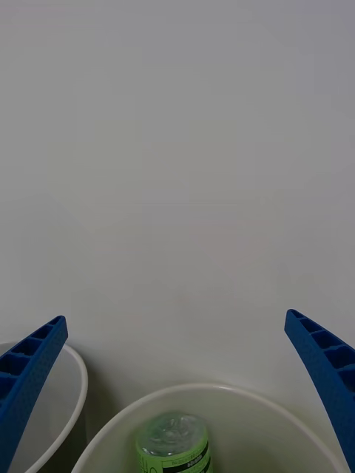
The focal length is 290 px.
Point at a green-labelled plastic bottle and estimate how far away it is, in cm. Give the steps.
Pixel: (174, 443)
Endpoints: (136, 442), (208, 442)
Size in pixels = 208 - 136 = 72 px
True size ≈ 6.6 cm
Distance = focal length × true size / size in pixels = 290 × 6.6 / 72 = 26.6 cm
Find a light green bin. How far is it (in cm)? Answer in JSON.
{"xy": [200, 395], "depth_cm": 28.6}
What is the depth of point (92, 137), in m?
0.28
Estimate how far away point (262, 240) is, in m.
0.23
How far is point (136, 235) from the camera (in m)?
0.28
